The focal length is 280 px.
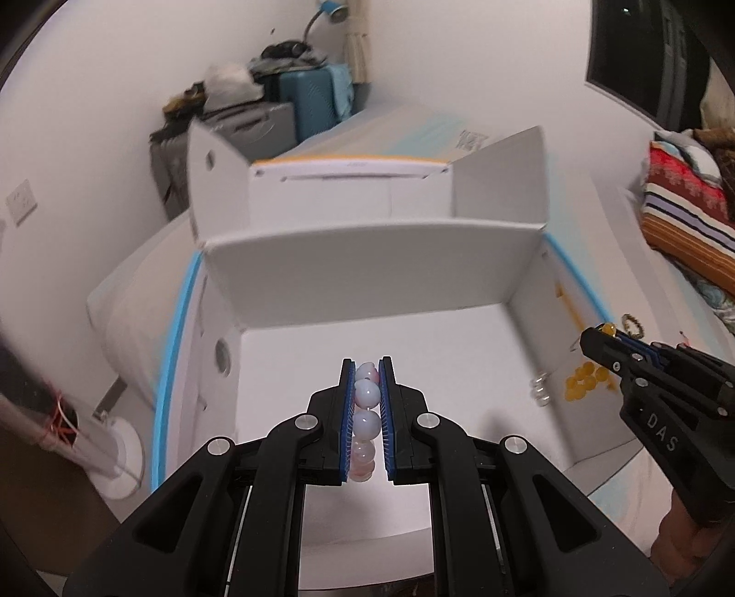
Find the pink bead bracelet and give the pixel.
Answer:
(366, 424)

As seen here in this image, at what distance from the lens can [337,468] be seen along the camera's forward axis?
0.207 feet

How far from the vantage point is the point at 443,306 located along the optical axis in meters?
0.315

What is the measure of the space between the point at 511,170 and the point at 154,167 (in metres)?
0.907

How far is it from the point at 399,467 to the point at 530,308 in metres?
0.287

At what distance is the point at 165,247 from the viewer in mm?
367

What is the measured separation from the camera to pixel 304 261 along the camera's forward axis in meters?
0.236

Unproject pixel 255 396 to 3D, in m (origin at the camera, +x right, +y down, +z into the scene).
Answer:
(-0.105, 0.090, 0.245)

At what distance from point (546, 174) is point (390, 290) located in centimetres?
21.6

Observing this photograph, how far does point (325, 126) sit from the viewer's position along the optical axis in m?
0.939

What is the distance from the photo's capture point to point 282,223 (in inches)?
16.39

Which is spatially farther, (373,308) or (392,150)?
(392,150)

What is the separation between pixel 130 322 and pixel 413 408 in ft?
1.278

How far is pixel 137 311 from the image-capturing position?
0.954ft

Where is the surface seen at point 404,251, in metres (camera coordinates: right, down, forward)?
(0.034, -0.045, 0.246)

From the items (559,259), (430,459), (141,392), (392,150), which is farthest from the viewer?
(392,150)

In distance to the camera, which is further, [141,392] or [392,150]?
[392,150]

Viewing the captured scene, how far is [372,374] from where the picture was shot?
0.117 meters
